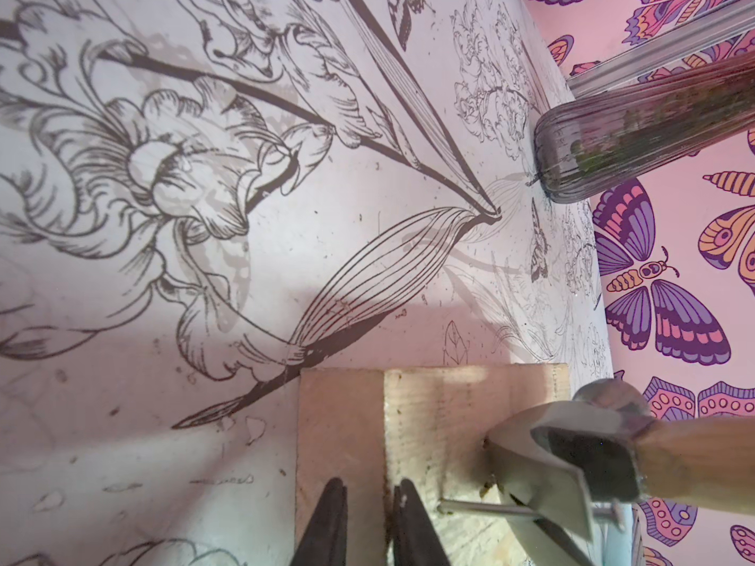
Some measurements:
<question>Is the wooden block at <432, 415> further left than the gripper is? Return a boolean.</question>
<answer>False</answer>
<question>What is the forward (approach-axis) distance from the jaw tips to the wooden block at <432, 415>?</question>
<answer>0.027 meters</answer>
